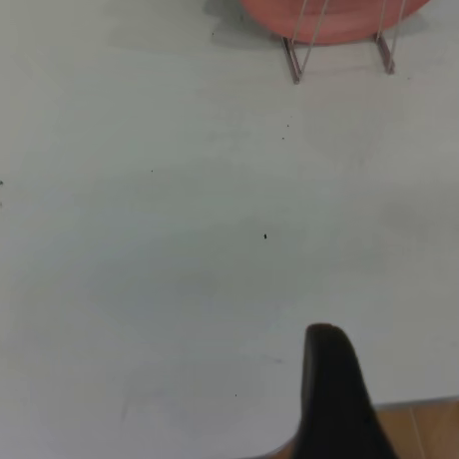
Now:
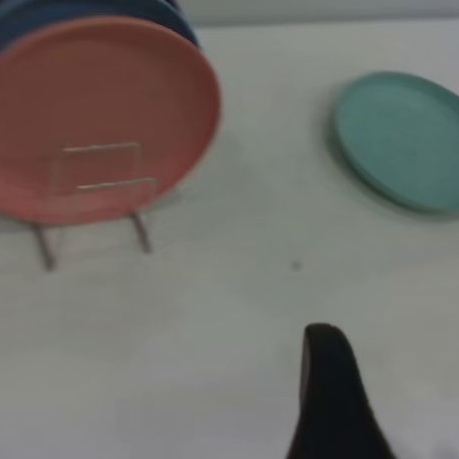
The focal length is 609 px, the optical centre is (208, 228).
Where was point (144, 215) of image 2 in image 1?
[389, 39]
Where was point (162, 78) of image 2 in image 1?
out of view
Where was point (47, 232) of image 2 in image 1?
[297, 50]
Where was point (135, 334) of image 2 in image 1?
[372, 143]
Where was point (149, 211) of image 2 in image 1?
[394, 36]
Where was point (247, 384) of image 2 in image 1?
out of view
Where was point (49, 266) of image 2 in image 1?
[297, 80]
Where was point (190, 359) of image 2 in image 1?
[425, 170]
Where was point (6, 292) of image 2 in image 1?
[258, 98]
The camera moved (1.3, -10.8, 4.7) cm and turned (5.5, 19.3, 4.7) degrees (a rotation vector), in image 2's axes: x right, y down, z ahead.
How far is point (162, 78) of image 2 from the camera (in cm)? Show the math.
Match in image 1: out of view, so can't triangulate
Estimated depth ≈ 45.2 cm
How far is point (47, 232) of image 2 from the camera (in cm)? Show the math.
Match in image 1: (297, 50)
Lens distortion: small
Corrected for the turn = (297, 50) rotated by (-5.5, -19.3, -4.7) degrees = (78, 113)
Shift in y = 113 − 232 = -119 px
Pixels from centre = 113 − 228 = -115 px
Depth = (focal length × move down − pixels from centre × move ahead) / shift = (609 × (-10.8) − (-115) × 4.7) / (-119) = (-6577.2 − (-540.5)) / (-119) = -6036.7 / (-119) = 50.7 cm
